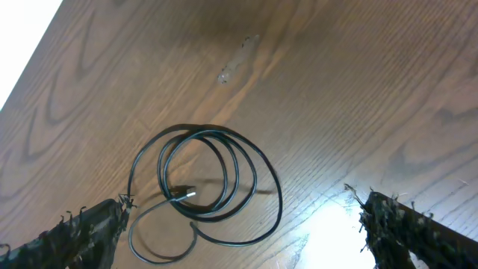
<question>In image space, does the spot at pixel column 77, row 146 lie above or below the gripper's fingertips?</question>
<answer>The spot at pixel column 77, row 146 appears above the gripper's fingertips in the picture.</answer>
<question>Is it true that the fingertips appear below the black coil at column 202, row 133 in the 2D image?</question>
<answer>Yes.</answer>
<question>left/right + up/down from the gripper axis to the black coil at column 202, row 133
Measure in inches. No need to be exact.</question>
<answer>Shift 2 inches to the left and 3 inches down.</answer>
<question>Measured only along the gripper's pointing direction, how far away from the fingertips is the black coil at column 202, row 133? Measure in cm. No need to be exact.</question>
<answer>It's 24 centimeters.</answer>
